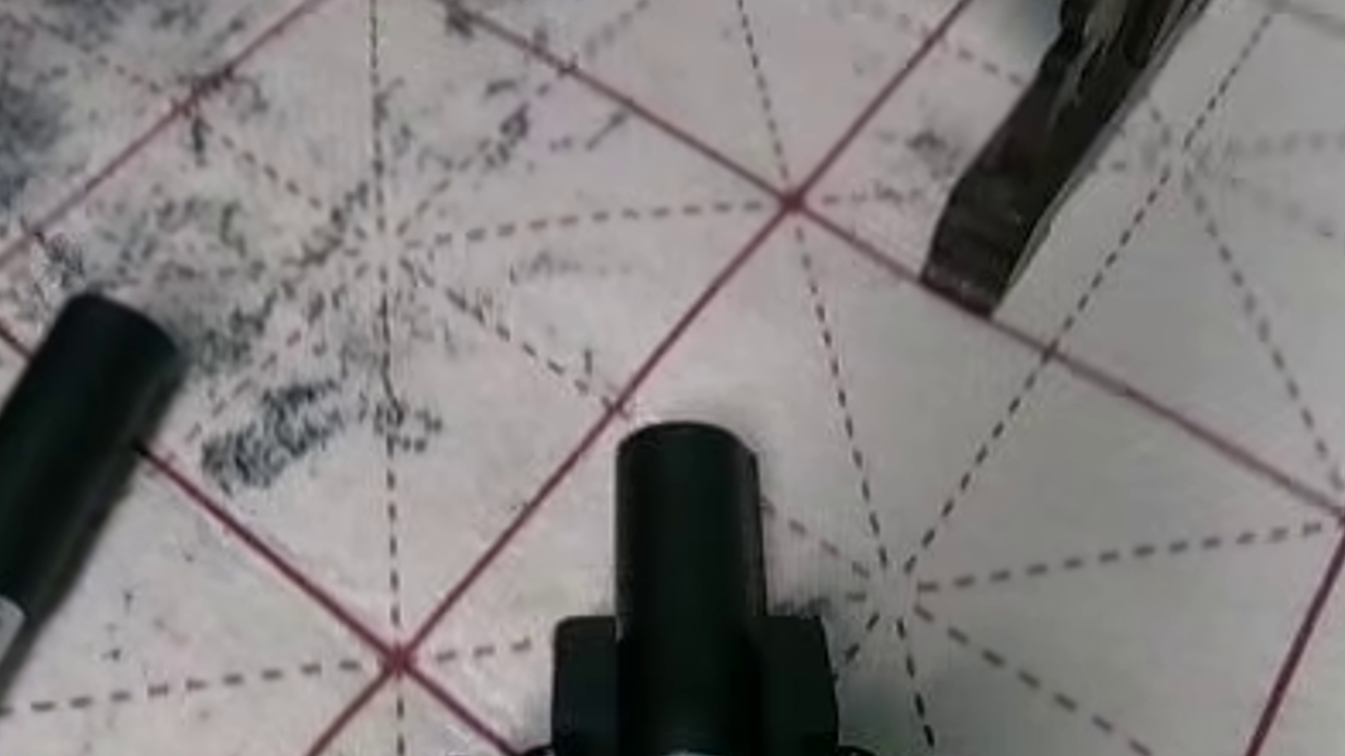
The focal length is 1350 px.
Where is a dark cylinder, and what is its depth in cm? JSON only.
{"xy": [689, 490], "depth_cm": 17.0}
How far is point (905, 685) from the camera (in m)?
0.18
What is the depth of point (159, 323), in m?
0.22
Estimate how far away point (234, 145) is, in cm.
24.1
